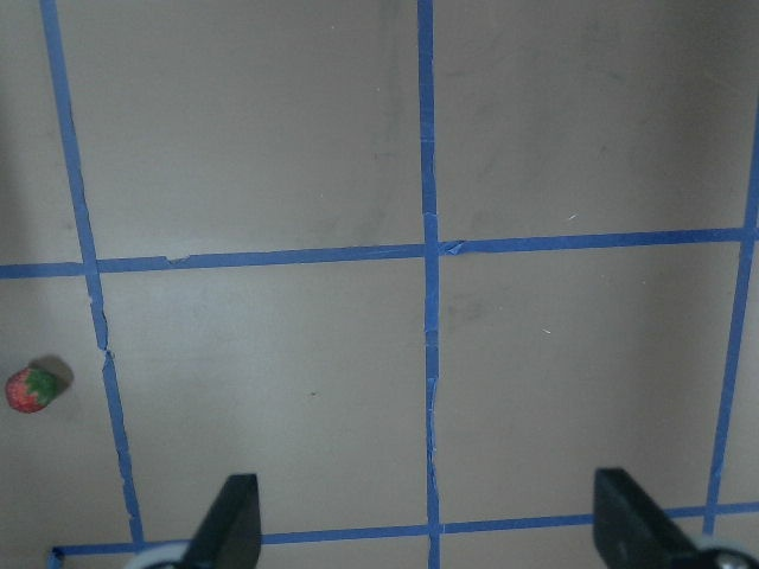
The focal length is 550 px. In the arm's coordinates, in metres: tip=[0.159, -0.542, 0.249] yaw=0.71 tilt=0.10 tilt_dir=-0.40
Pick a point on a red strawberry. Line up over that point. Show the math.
Red strawberry: pixel (32, 388)
Where the gripper would land: (386, 300)
Error right in the picture ≈ -0.249 m
Error up in the picture ≈ -0.050 m
Picture right, in the arm's axes = (cos(yaw), sin(yaw)) = (cos(0.71), sin(0.71)) = (0.758, 0.652)
Picture up, in the arm's axes = (-sin(yaw), cos(yaw)) = (-0.652, 0.758)
Move = error right * picture right + error up * picture up = -0.249 * (0.758, 0.652) + (-0.050) * (-0.652, 0.758) = (-0.156, -0.200) m
Goal = tip + move = (0.159, -0.542) + (-0.156, -0.200) = (0.003, -0.742) m
Length of the move = sqrt((-0.156)^2 + (-0.200)^2) = 0.254 m
Lined up before moving (within 0.02 m)? 0.254 >= 0.02, so no
